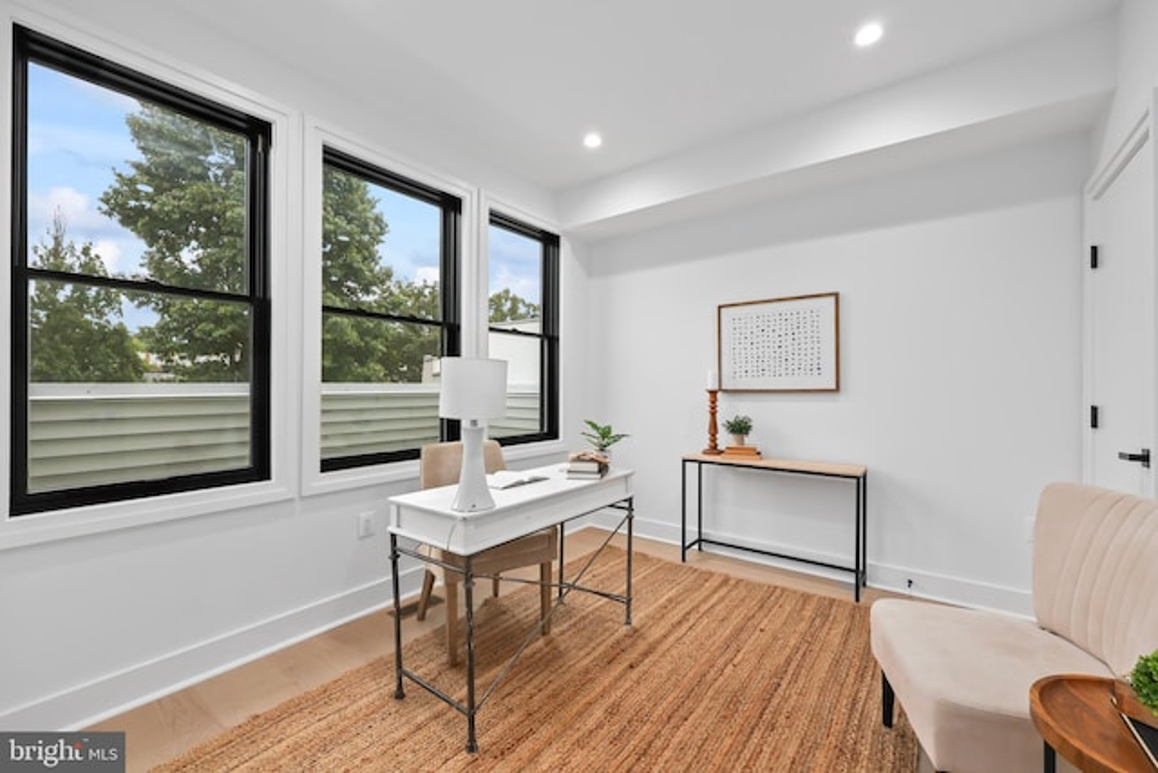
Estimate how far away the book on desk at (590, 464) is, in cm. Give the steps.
Opposite edges: (566, 464), (609, 465)
True size ≈ 20.3 cm
Size in pixels = √((609 - 566)² + (465 - 464)²) = 43 px
Focal length ≈ 520 px
Depth = focal length × true size / size in pixels = 520 × 20.3 / 43 = 245.5 cm
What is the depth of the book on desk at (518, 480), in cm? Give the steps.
Opposite edges: (489, 487), (546, 474)
True size ≈ 26.9 cm
Size in pixels = √((546 - 489)² + (487 - 474)²) = 58 px
Depth = focal length × true size / size in pixels = 520 × 26.9 / 58 = 241.2 cm
